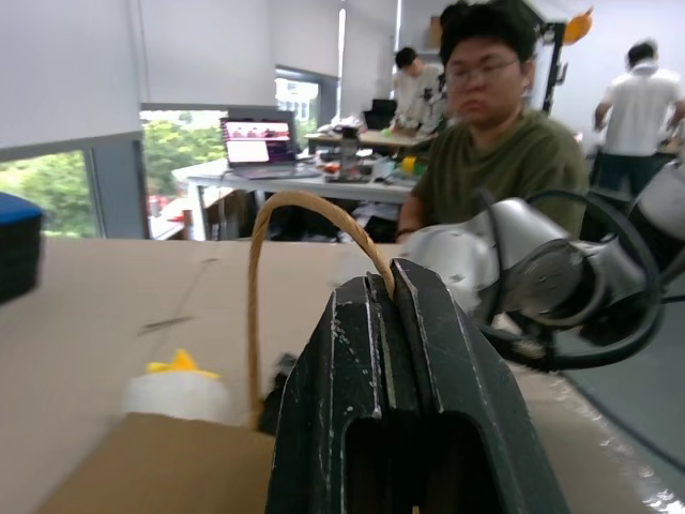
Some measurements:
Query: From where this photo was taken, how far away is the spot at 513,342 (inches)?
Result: It's 9.5 inches away.
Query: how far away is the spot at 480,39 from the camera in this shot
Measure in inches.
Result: 32.1 inches, roughly.
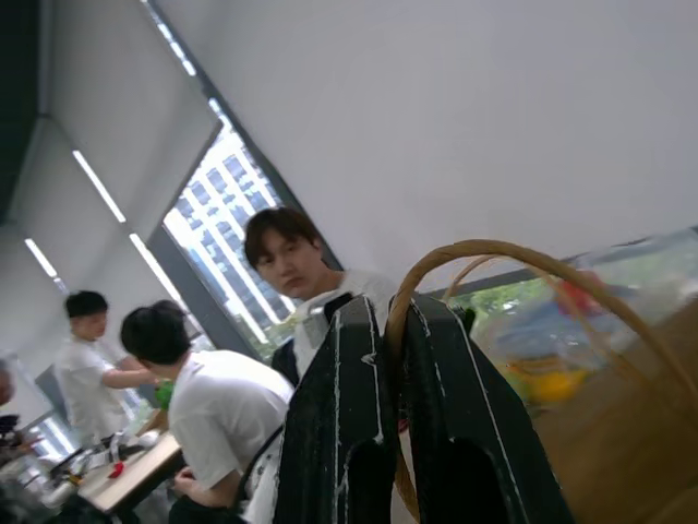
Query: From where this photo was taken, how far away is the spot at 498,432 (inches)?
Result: It's 2.4 inches away.
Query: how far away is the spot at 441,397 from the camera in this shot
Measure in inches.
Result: 2.6 inches, roughly.
